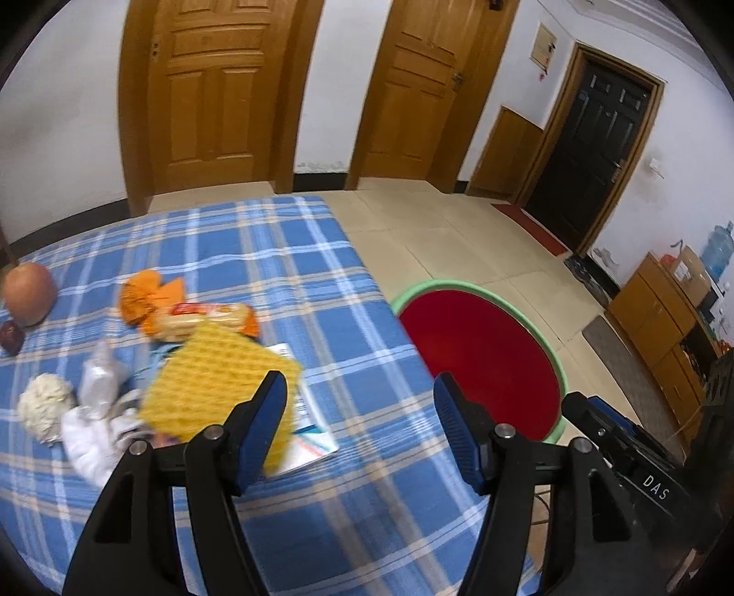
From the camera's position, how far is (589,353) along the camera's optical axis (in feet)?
3.79

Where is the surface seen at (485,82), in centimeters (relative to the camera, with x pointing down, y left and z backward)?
(-157.5, -86.3, -140.4)

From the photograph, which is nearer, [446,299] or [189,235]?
[189,235]

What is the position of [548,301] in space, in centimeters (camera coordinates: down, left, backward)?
(-1.3, -107.0, -138.7)

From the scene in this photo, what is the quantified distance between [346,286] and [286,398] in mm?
178

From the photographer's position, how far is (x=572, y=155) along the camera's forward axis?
5.993 ft

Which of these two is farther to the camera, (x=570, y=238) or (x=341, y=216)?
(x=570, y=238)

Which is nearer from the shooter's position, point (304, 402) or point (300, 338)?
point (304, 402)

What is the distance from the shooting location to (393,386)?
0.21 m

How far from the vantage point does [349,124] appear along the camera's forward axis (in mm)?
1369

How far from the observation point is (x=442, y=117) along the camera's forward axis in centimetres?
176.8

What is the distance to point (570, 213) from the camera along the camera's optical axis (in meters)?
2.02

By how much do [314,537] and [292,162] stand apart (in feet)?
5.29

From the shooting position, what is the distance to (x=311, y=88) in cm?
110.7

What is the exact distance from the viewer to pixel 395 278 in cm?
120.0

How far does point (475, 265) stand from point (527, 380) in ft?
3.95

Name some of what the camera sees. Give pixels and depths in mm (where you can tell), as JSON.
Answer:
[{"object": "big water jug", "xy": [717, 247]}, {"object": "red mat", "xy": [532, 222], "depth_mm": 2277}, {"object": "low wooden cabinet", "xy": [655, 321]}, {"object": "blue plaid tablecloth", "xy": [284, 247], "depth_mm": 299}]

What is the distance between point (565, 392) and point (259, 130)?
176.5 cm
